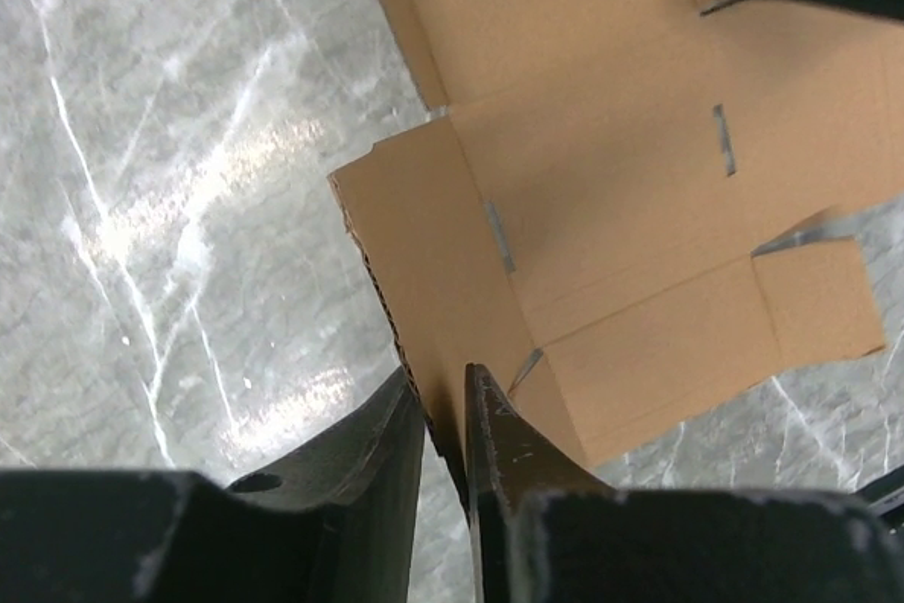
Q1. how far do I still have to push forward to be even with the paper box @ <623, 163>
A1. about 0.12 metres

